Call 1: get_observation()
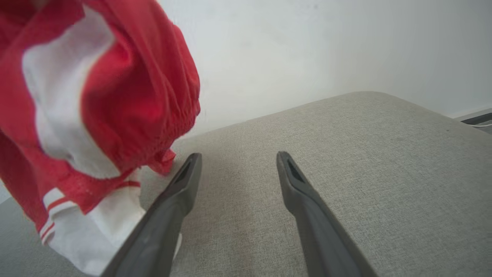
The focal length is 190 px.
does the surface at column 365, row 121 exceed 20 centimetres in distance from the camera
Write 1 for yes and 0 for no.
1
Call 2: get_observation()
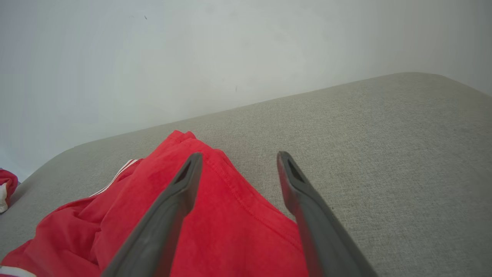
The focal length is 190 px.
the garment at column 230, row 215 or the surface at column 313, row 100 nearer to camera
the garment at column 230, row 215
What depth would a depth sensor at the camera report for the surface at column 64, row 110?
63.5 centimetres
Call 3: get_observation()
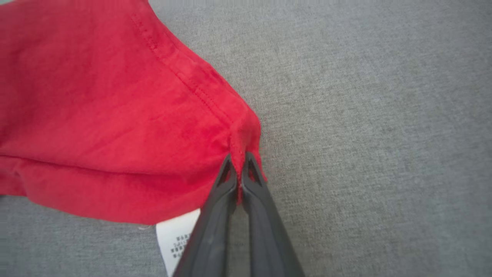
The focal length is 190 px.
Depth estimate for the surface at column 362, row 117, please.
9.9 centimetres
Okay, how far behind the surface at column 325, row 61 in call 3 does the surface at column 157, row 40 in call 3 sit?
2.3 centimetres
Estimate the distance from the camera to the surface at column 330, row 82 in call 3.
11.3 centimetres
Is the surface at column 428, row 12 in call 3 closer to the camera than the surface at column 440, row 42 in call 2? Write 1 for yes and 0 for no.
1
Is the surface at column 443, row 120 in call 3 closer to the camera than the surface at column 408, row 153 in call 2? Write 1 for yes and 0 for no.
1
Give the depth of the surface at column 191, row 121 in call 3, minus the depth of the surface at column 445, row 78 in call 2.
-22.7 centimetres
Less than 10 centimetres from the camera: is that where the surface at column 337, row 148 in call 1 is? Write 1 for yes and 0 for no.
0
